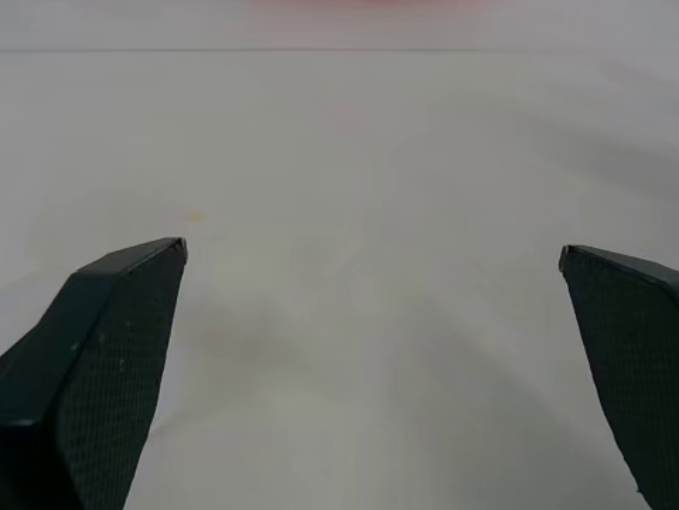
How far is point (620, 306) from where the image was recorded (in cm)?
8.4

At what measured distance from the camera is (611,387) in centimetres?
8.6

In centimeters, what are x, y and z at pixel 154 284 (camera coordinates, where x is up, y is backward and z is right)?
(-0.4, -8.5, -2.8)

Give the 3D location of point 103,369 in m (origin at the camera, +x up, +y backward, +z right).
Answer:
(-0.014, -0.066, -0.028)

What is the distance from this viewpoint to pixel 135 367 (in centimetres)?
7.6

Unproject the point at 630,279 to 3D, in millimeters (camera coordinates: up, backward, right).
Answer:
(-4, -81, 43)

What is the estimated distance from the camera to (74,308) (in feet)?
0.224

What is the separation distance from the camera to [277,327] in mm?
186

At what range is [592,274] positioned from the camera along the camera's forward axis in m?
0.093

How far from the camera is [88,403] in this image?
2.47 inches

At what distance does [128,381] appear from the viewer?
0.241 feet

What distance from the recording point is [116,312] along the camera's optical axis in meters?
0.070
